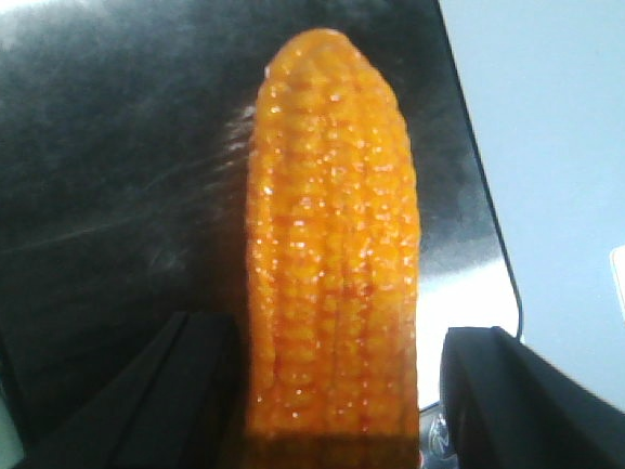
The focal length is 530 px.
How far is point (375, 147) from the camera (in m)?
0.112
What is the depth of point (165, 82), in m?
0.133
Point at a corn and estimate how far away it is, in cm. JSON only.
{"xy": [335, 228], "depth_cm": 10.6}
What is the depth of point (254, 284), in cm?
10.5
